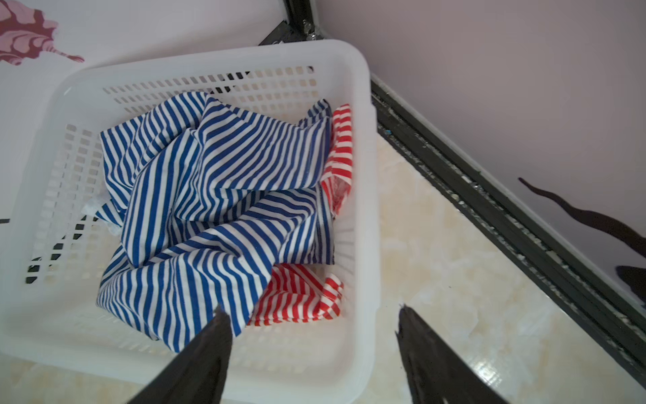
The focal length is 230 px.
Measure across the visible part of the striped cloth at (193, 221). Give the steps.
Actual span: about 24.6 cm
Endpoints: (112, 223), (332, 219)
Span in pixels = sqrt((332 - 112)^2 + (223 - 219)^2) = 220 px
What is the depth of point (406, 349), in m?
0.087
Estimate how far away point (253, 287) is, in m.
0.189
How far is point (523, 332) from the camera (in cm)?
22.5
